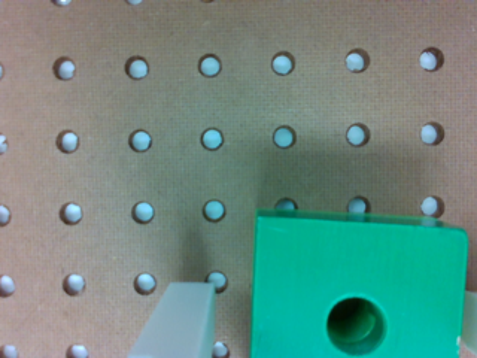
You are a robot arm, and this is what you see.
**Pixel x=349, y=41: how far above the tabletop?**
0.0 cm

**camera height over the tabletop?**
16.0 cm

